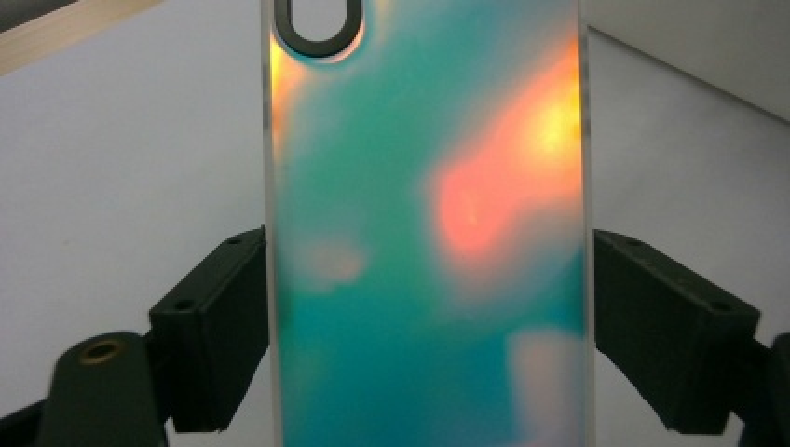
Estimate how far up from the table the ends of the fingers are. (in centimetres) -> 7.8
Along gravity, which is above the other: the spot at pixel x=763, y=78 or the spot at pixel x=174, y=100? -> spot at pixel x=763, y=78
